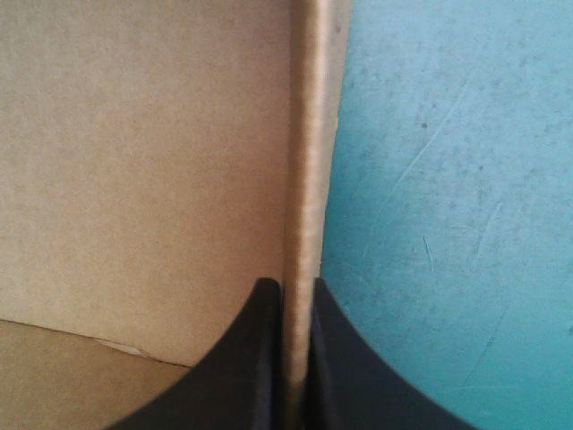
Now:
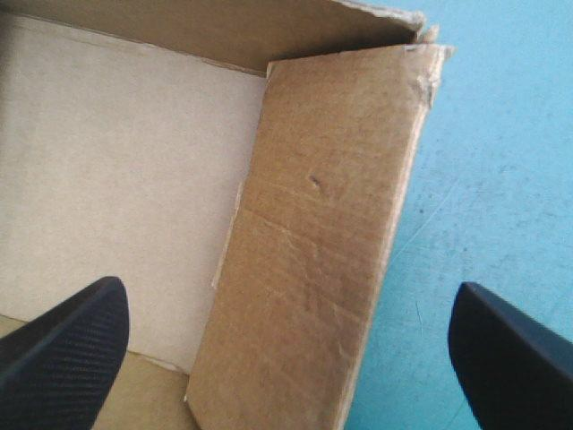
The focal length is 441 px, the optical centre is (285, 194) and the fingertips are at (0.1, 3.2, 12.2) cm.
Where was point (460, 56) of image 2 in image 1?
out of view
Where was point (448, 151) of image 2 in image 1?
[453, 45]
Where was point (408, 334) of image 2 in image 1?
[416, 275]
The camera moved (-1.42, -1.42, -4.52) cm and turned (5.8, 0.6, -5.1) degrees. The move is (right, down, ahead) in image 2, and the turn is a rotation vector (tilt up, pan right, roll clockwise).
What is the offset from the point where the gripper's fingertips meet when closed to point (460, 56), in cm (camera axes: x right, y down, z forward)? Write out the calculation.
In image 1: out of view, so can't triangulate
Estimated depth ≈ 23.7 cm
Right of the camera ≈ 9.3 cm
Down from the camera ≈ -7.3 cm
Offset = (right, down, depth) − fingertips = (9.3, -7.3, 23.7) − (0.1, 3.2, 12.2) = (9.2, -10.5, 11.5) cm
Would the fingertips close on that exact spot? no
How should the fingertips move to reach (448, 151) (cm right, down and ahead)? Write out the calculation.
In image 1: (453, 45)
Lens distortion: small
Without the rotation = (453, 45) rotated by (-5.8, -0.6, 5.1) degrees = (454, 108)
Disparity in y = 108 − 151 = -43 px
Pixels from centre = 108 − 194 = -86 px
Depth = (focal length × move down − pixels from centre × move ahead) ÷ disparity = (441 × (-1.42) − (-86) × (-4.52)) ÷ (-43) = (-626.22 − 388.72) ÷ (-43) = -1014.94 ÷ (-43) = 23.6 cm
Right of the camera = (x − centre x) × depth ÷ focal length = (448 − 285) × 23.6 ÷ 441 = 8.7 cm
Down from the camera = (y − centre y) × depth ÷ focal length = (151 − 194) × 23.6 ÷ 441 = -2.3 cm
Offset = (right, down, depth) − fingertips = (8.7, -2.3, 23.6) − (0.1, 3.2, 12.2) = (8.6, -5.5, 11.4) cm
Would the fingertips close on that exact spot? no
